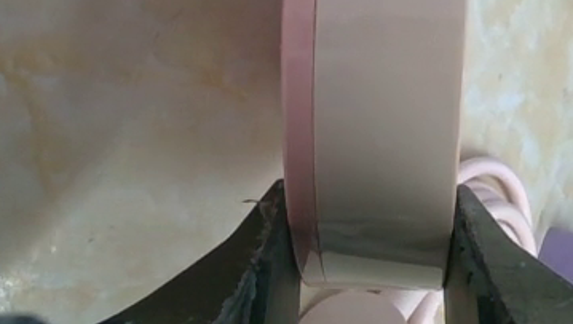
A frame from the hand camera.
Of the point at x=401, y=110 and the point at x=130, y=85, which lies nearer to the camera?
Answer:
the point at x=401, y=110
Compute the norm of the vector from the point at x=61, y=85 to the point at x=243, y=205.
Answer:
0.06 m
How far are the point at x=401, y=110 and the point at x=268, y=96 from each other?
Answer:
0.10 m
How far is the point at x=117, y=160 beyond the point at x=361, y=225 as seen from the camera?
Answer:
0.05 m
